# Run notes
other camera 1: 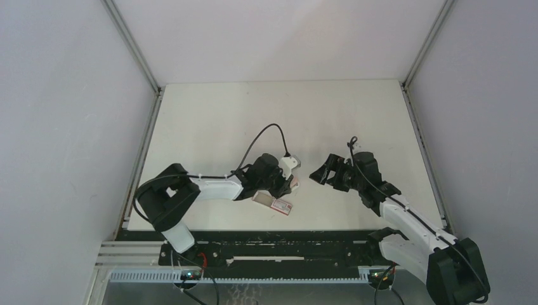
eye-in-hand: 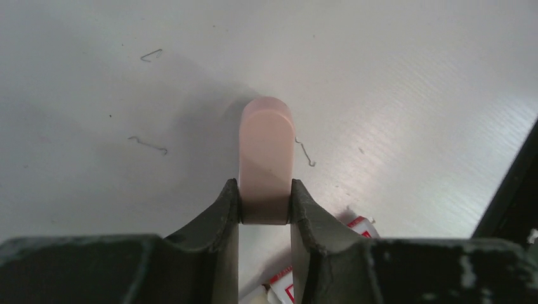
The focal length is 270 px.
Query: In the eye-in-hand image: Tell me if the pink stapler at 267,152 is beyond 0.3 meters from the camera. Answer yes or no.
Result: No.
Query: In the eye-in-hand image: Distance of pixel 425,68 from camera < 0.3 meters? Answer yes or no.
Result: Yes.
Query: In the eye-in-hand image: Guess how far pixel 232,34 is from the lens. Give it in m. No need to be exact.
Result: 0.16 meters.
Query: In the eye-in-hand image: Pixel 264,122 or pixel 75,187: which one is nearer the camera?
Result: Pixel 264,122.
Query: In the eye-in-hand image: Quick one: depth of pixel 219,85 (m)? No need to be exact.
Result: 0.16 meters.
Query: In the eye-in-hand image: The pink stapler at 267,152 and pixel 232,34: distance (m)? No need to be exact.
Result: 0.08 meters.
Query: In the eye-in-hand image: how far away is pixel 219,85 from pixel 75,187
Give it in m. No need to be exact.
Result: 0.10 meters.
